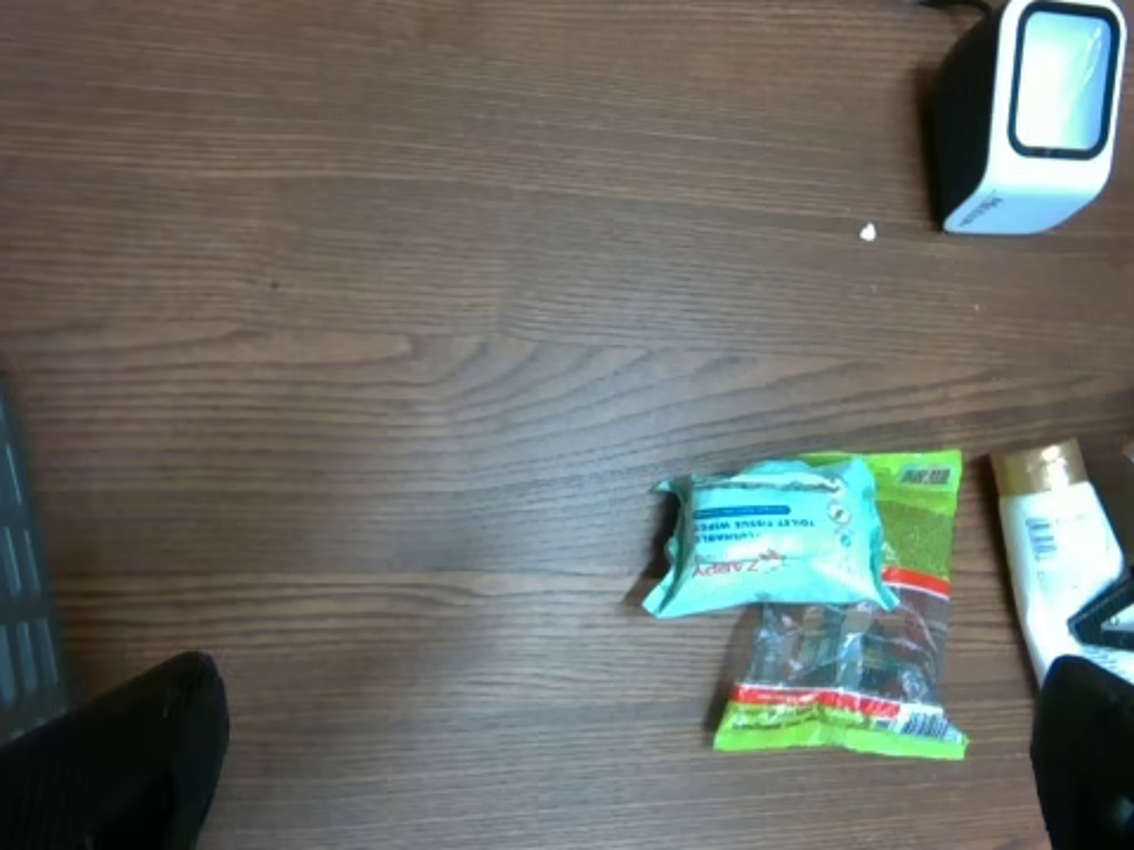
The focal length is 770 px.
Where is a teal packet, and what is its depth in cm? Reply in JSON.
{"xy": [773, 541], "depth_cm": 38.7}
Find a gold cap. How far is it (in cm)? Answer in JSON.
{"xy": [1035, 471], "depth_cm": 44.5}
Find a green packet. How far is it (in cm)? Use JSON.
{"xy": [837, 688], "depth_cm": 40.6}
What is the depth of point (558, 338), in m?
0.427
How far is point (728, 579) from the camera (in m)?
0.387
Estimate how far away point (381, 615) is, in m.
0.385
